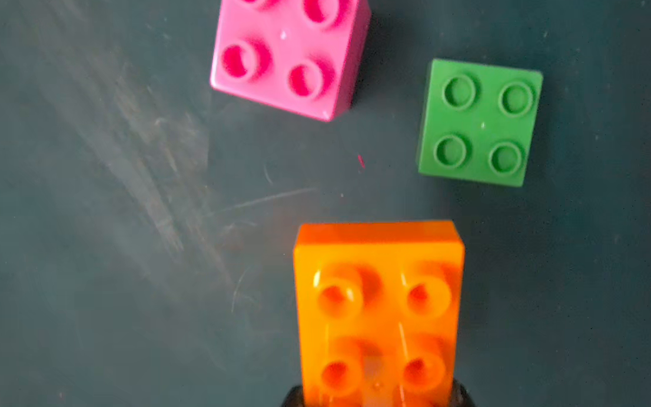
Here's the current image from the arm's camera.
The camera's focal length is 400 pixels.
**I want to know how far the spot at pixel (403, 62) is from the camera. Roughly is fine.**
5 in

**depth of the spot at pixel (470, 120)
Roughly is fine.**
4 in

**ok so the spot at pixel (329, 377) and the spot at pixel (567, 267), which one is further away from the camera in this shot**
The spot at pixel (567, 267)

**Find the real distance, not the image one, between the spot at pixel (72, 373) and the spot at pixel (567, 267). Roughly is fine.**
8 in

